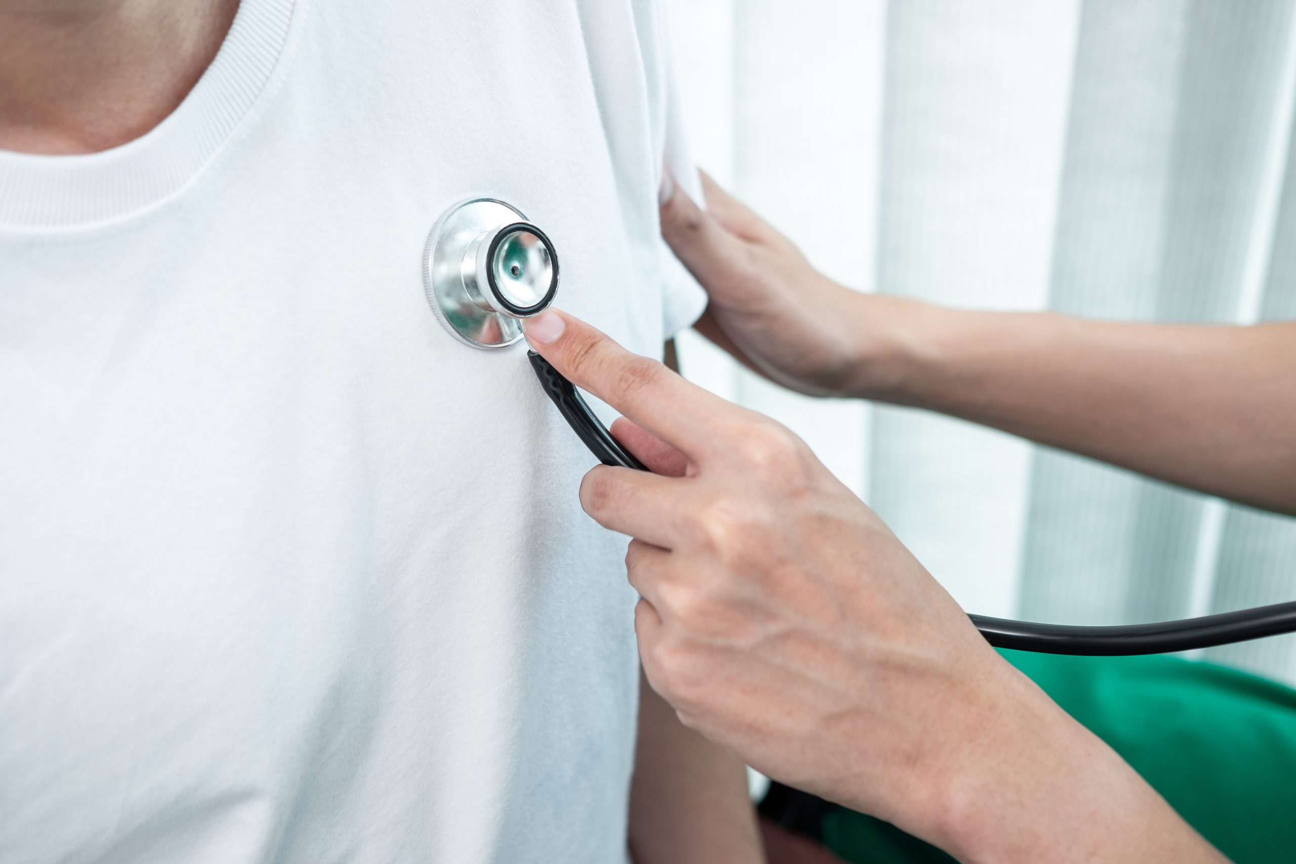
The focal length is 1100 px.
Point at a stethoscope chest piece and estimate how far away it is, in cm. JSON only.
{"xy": [487, 272], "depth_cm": 32.1}
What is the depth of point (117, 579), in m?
0.286
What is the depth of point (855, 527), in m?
0.344
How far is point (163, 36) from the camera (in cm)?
30.6
